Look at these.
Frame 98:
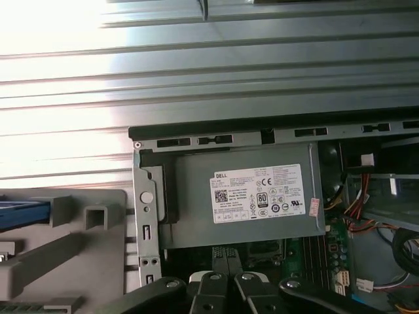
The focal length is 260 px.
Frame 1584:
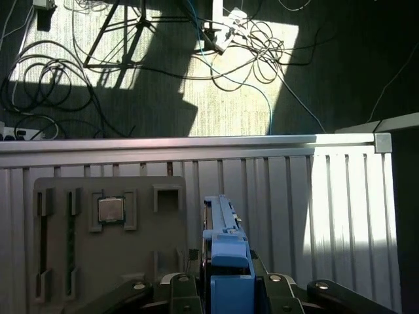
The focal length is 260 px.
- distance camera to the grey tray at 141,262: 37.4 cm.
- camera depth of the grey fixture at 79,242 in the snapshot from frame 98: 36.1 cm.
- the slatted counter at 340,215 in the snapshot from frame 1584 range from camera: 46.1 cm.
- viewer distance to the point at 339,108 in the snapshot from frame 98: 38.5 cm.
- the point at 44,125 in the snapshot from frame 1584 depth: 114.6 cm.
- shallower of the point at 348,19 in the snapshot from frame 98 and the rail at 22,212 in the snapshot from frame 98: The rail at 22,212 in the snapshot from frame 98.
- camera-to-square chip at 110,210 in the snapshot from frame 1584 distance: 36.0 cm.
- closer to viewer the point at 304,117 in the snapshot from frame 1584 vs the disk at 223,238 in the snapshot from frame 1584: The disk at 223,238 in the snapshot from frame 1584.
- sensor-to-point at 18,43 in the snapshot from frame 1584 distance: 113.4 cm.
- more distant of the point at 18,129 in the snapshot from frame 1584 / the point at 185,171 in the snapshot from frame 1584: The point at 18,129 in the snapshot from frame 1584.
